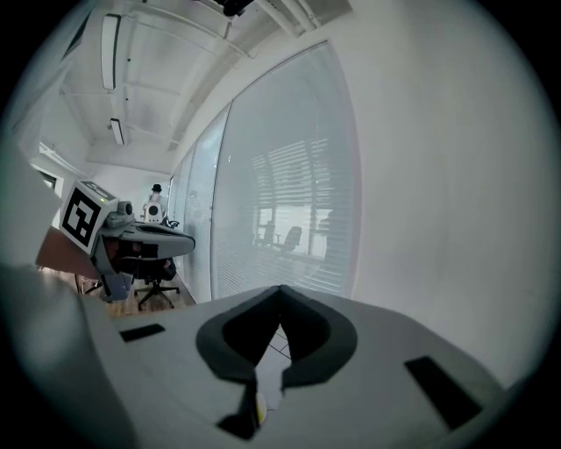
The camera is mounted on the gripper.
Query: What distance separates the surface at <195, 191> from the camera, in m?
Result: The surface at <195, 191> has a depth from the camera of 1.370 metres.
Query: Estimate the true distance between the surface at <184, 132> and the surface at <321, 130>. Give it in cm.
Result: The 3D distance between the surface at <184, 132> and the surface at <321, 130> comes to 385.7 centimetres.
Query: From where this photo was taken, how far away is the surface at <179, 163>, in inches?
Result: The z-distance from the camera to the surface at <179, 163> is 92.6 inches.
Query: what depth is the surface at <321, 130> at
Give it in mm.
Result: The distance between the lens and the surface at <321, 130> is 466 millimetres.
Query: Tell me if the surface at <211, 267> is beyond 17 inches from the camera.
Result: yes
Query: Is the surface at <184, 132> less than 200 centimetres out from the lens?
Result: no
